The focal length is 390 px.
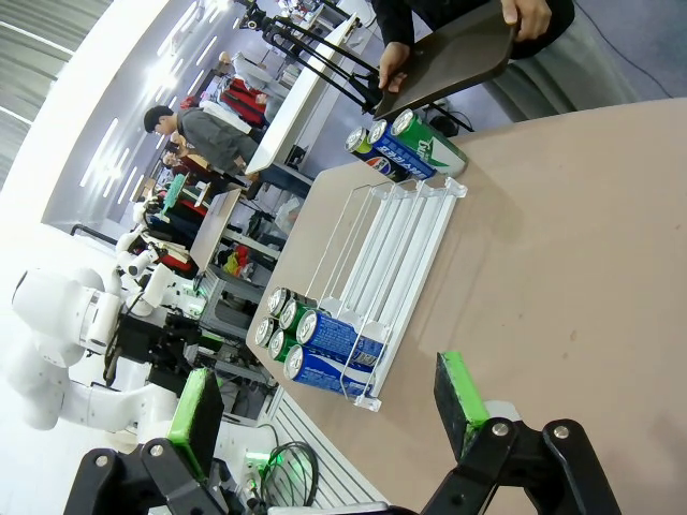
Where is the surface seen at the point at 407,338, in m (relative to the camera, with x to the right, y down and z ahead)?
(0.096, 0.108, 0.577)

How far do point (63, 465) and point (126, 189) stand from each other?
343.8 centimetres

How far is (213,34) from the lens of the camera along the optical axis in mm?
4055

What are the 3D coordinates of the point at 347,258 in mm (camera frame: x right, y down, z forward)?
(7, -18, 828)

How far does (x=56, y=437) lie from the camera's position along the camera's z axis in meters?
2.083

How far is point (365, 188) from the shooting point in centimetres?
89.0

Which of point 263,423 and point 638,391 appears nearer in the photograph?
point 638,391

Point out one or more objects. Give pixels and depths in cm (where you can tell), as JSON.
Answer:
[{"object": "rack", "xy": [391, 231], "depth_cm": 72.2}, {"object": "dark tray", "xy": [451, 59]}]

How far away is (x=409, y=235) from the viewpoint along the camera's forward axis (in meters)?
0.669

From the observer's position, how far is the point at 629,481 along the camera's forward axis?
239 mm

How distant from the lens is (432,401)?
48.3 centimetres

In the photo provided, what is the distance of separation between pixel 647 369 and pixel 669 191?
0.189 metres

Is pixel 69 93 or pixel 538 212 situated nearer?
pixel 538 212

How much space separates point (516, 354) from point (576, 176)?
23.4cm

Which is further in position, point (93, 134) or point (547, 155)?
point (93, 134)

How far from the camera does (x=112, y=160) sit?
3861 mm

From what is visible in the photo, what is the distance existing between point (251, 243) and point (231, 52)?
2.995 metres

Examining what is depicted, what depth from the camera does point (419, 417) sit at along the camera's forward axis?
0.489 meters
